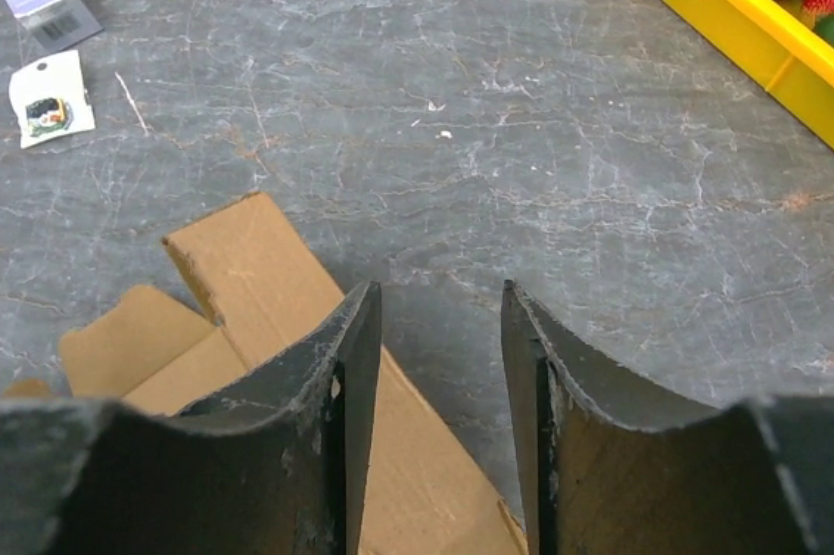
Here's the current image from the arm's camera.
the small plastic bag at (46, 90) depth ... 0.409m
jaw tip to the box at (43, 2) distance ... 0.432m
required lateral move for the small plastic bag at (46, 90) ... left
